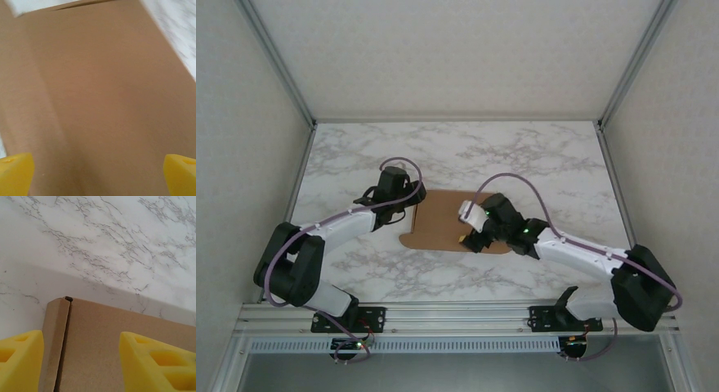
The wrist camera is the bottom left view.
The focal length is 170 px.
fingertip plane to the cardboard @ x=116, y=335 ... 2 in
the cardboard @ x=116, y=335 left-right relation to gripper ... right
